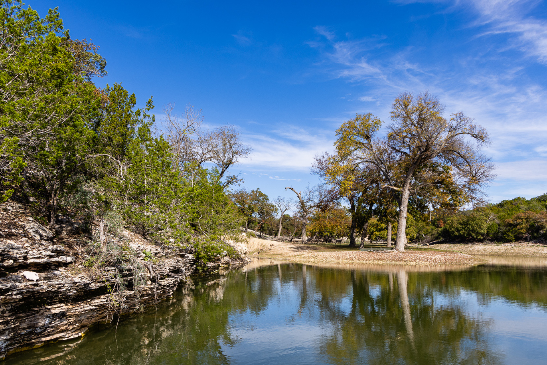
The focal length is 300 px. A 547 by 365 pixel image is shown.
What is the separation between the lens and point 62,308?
32.1ft

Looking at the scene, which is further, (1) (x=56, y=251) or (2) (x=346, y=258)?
(2) (x=346, y=258)

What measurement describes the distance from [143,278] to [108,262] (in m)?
1.60

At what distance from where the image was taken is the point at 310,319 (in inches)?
523

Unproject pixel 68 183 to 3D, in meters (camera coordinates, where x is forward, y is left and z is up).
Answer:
(13.98, 9.99, -0.03)

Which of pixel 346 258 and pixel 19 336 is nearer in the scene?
pixel 19 336

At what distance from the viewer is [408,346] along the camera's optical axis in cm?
986

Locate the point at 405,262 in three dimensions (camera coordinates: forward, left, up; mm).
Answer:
(30024, -12818, -7846)

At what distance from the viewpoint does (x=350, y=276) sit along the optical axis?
2442cm

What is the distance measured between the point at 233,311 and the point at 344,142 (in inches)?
966

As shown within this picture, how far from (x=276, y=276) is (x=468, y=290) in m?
13.4

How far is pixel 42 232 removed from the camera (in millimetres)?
11288

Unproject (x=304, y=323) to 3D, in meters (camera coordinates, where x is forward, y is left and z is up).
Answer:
(12.73, -1.29, -6.03)

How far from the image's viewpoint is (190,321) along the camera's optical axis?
514 inches

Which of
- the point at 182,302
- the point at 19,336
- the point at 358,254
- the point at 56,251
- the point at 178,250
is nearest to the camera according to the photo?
the point at 19,336

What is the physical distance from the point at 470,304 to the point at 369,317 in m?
5.77

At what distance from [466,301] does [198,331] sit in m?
13.5

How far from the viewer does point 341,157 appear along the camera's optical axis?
33839mm

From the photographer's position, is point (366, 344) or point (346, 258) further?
point (346, 258)

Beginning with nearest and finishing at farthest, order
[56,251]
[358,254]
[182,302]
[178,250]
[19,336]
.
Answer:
1. [19,336]
2. [56,251]
3. [182,302]
4. [178,250]
5. [358,254]

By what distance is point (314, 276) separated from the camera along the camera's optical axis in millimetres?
25207

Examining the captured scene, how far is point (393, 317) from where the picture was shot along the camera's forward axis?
1308 cm

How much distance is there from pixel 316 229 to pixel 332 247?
42.8ft
